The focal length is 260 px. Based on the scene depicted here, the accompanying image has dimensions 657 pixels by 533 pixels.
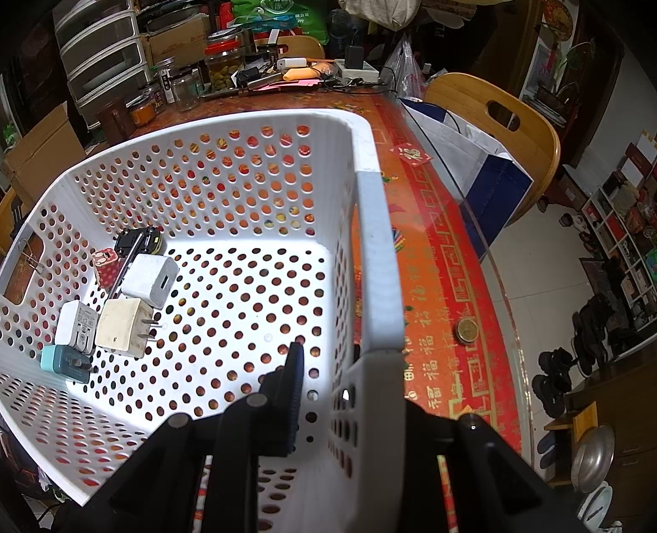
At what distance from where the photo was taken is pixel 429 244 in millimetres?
250

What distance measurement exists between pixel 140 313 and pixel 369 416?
0.660ft

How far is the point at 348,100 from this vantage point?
0.47 m

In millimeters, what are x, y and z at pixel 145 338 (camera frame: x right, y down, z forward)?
(-155, 58, 173)

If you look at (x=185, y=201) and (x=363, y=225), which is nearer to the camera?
(x=363, y=225)

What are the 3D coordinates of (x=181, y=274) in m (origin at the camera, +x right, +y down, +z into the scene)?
(-0.136, 0.006, 0.212)

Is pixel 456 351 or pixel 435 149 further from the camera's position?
pixel 435 149

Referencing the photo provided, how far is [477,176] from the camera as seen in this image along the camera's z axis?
436 mm

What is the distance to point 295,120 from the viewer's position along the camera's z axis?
0.475 ft

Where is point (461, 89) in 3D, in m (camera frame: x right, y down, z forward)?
(0.337, -0.458, 0.483)

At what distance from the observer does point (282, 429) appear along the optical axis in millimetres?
70

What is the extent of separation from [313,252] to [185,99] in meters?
0.58

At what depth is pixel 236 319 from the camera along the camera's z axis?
0.621ft

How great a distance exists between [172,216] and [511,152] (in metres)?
0.62

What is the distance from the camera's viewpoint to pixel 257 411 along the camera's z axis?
7.1cm

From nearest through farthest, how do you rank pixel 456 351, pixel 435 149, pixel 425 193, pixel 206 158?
pixel 206 158, pixel 456 351, pixel 425 193, pixel 435 149

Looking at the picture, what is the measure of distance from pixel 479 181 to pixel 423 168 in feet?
0.69

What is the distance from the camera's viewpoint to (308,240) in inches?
9.04

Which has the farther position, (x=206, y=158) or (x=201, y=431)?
(x=206, y=158)

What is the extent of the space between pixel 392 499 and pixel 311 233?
8.01 inches

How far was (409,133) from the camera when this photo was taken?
39.3cm

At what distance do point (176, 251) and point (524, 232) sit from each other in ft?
6.02

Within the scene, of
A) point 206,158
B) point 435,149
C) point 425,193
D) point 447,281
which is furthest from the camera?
point 435,149
